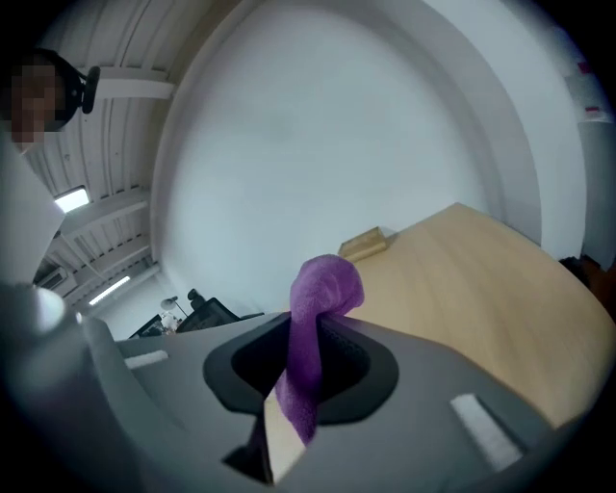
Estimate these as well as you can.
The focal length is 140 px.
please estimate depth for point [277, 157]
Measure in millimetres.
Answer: Approximately 725 mm.
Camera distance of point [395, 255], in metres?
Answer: Approximately 0.533 m.
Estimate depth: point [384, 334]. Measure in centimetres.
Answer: Approximately 6.8 cm.
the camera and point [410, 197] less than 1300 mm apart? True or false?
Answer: True.
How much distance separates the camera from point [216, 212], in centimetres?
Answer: Approximately 109.6 cm.
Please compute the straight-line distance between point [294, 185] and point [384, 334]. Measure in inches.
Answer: Approximately 31.4 in.
